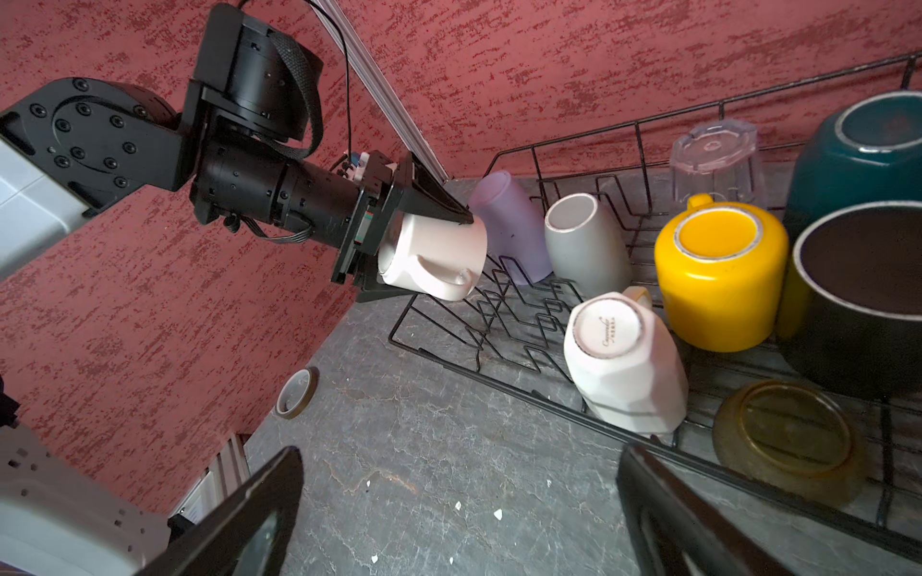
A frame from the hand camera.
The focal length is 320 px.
How far does the dark mug at (824, 349) lie from the point of view of this shot?
a) 0.338 metres
b) 0.210 metres
b) 0.210 metres
Before I go further, how long is the yellow mug at (721, 245)?
a) 0.165 metres
b) 0.055 metres
c) 0.079 metres
d) 0.114 metres
d) 0.114 metres
Find the real distance, not the image one, between the lavender tumbler at (501, 202) and the yellow mug at (721, 245).
a) 0.103 metres
b) 0.208 metres
b) 0.208 metres
